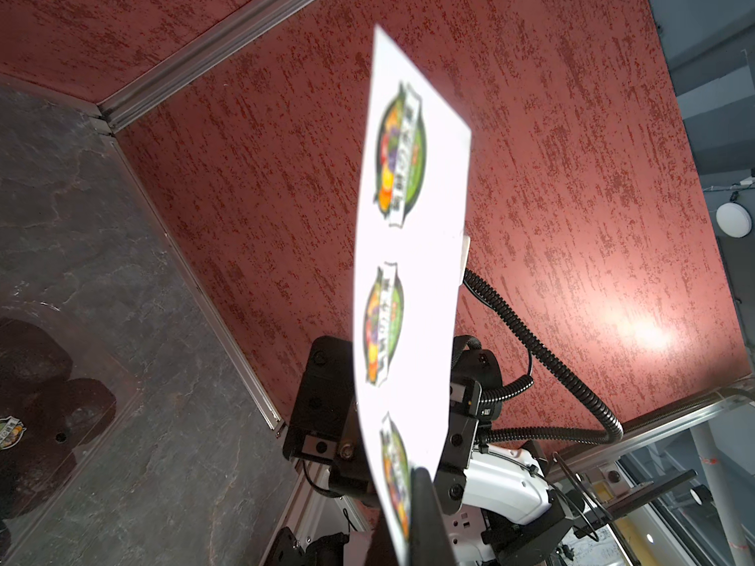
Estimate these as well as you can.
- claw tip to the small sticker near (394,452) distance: 22 mm
